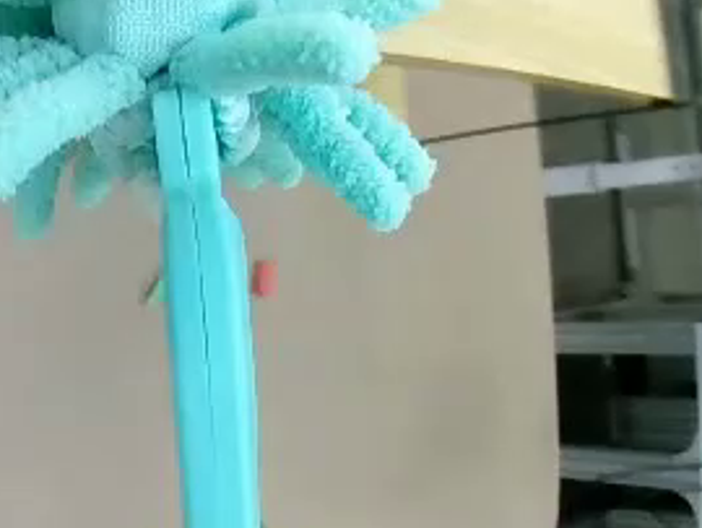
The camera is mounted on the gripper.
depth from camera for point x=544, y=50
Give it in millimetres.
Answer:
Estimated at 397 mm.
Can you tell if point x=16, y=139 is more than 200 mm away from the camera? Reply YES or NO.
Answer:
NO
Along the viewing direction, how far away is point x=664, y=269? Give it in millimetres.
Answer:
The depth is 2854 mm.
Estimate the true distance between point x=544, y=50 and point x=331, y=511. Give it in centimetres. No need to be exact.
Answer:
I'd say 47 cm.
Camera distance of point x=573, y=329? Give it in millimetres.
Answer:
Looks like 2122 mm.
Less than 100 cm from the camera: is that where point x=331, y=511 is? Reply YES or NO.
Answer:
YES
